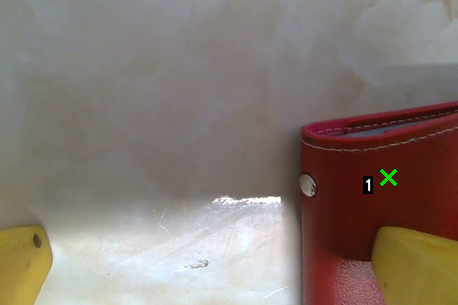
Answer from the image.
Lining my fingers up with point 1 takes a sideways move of 48mm to the right.
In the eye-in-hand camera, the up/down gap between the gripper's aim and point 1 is 20mm up.
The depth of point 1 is 87mm.
